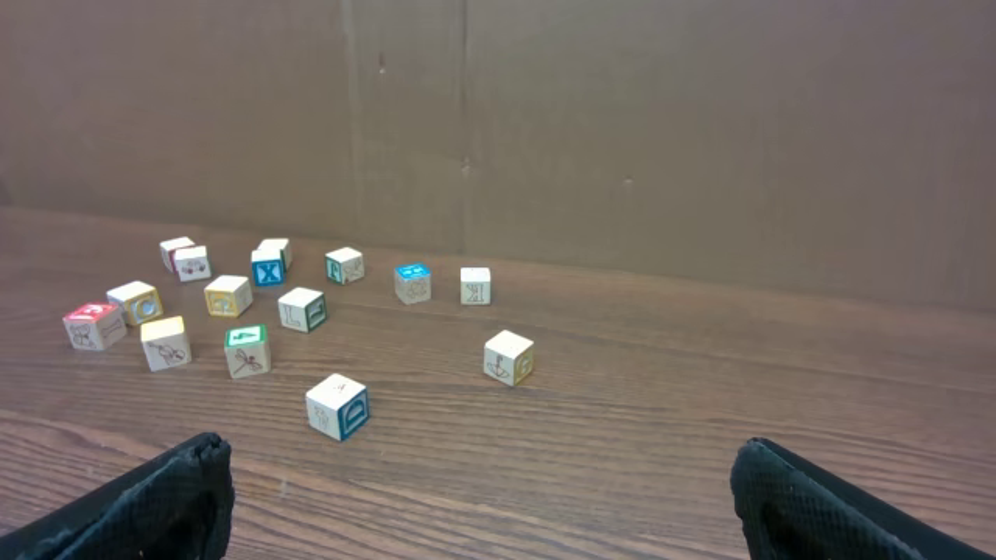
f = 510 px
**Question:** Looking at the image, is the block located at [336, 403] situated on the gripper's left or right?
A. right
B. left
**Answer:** B

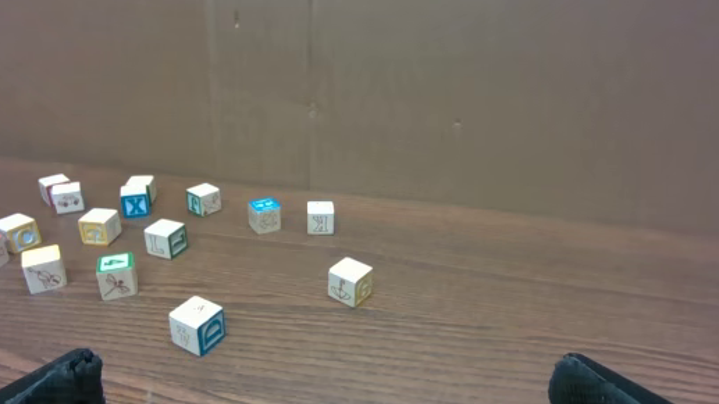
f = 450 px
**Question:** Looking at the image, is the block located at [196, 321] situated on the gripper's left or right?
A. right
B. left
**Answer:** B

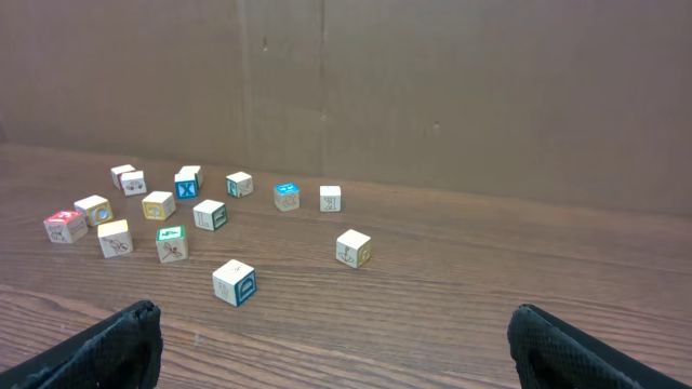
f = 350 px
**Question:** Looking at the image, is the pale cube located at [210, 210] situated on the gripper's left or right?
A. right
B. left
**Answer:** B

